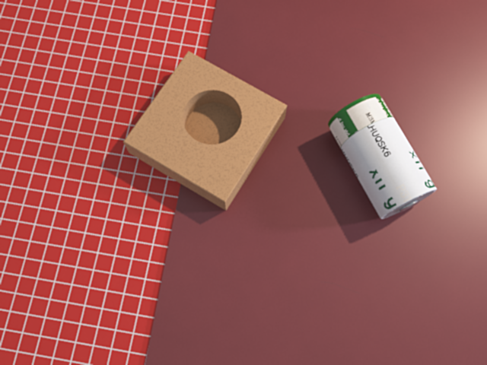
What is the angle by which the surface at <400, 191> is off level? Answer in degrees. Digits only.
22
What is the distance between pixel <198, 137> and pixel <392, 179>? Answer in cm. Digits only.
11
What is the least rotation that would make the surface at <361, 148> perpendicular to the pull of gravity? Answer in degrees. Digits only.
46
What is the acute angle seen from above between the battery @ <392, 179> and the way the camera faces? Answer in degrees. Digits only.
26
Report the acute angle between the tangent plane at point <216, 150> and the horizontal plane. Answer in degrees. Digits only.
0
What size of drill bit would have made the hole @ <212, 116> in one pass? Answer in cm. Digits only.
3
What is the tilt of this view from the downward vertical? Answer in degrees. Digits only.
17
